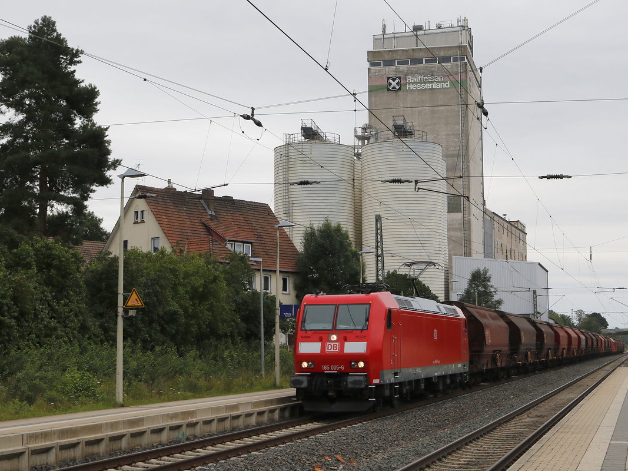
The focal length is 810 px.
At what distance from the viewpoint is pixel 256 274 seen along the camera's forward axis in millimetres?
56949

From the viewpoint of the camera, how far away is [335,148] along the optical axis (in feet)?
242

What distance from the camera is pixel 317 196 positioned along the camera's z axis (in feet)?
236

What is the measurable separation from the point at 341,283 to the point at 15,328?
108 feet

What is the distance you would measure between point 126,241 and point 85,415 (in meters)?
37.9

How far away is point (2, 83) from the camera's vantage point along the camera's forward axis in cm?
3702

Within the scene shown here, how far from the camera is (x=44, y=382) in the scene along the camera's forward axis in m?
22.8

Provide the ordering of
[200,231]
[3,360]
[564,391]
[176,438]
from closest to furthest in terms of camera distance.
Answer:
[176,438]
[3,360]
[564,391]
[200,231]

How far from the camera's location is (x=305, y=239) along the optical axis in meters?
60.2

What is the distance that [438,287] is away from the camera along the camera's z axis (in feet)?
242

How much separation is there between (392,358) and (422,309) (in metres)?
3.92

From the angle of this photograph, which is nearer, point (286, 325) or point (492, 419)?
point (492, 419)

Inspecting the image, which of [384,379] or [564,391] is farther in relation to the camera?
[564,391]

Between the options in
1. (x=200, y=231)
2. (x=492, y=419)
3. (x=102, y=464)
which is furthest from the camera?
(x=200, y=231)

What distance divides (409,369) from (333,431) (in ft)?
18.7

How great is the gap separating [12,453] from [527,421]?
40.6 ft

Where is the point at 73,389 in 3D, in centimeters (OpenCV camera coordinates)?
(-679, 435, 2290)

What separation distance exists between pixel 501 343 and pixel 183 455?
81.8 ft

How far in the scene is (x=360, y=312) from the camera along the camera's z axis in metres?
20.8

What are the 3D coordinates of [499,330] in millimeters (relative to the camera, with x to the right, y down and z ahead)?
(8407, 4310, 36398)

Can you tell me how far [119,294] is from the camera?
2270 cm

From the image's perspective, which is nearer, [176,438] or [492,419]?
[176,438]

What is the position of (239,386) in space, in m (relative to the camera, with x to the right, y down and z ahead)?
(-2.69, 5.48, 29.30)
